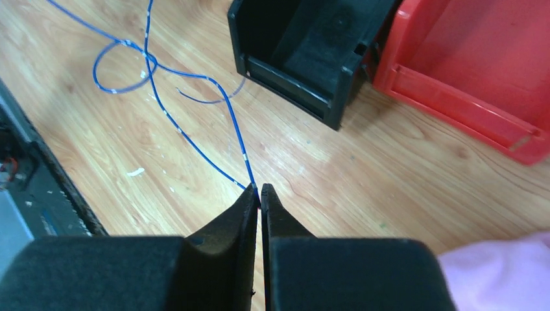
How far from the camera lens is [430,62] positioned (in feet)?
0.765

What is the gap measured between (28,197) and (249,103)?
48.1 cm

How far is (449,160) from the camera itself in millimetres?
229

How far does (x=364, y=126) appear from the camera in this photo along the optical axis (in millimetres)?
258

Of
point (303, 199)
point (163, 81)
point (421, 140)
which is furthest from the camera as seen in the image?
point (163, 81)

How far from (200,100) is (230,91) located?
4.5 centimetres

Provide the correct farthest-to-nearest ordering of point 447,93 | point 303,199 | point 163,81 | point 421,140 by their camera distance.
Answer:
1. point 163,81
2. point 303,199
3. point 421,140
4. point 447,93

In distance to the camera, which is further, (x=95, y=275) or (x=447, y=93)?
(x=447, y=93)

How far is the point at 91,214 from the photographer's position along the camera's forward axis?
446mm

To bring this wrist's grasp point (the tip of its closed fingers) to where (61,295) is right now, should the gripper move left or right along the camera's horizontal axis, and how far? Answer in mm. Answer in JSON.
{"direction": "left", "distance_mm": 17}

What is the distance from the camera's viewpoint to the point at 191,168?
0.346 m

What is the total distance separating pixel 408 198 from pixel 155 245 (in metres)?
0.248

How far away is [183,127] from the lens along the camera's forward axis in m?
0.352

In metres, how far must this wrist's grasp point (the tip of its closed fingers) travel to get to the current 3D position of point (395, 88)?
0.140

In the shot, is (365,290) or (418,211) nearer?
(365,290)

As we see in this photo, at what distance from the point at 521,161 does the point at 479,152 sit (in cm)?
3.6

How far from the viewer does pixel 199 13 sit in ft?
1.128

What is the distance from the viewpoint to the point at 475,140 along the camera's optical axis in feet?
0.725

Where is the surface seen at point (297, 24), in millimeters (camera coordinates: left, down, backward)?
(-26, -132, -285)

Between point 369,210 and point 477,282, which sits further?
point 369,210

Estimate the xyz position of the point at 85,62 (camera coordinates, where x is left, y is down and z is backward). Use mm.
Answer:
(301, -147, -445)

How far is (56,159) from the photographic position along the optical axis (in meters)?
0.491

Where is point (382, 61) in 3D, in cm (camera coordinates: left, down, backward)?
(-8.1, -6.7, -20.4)

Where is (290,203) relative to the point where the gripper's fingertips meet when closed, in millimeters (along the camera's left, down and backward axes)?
(-25, 32, -140)

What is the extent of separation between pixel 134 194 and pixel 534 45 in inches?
17.73

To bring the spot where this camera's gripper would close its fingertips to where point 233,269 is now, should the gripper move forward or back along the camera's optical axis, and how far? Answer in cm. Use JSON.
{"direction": "back", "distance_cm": 9.0}

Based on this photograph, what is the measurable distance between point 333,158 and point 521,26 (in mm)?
174
